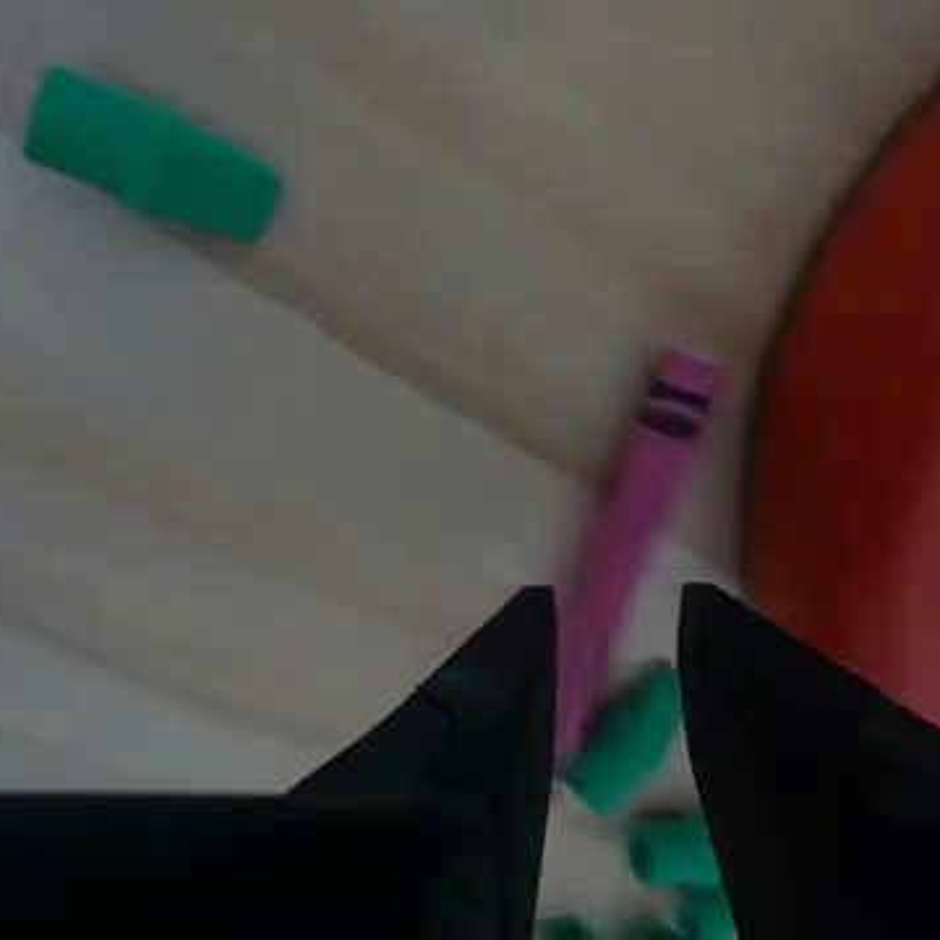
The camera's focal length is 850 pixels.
Compute the distance between the fingertips and the single crayon near (620, 531). Use cm.
Answer: Approx. 1.5 centimetres.
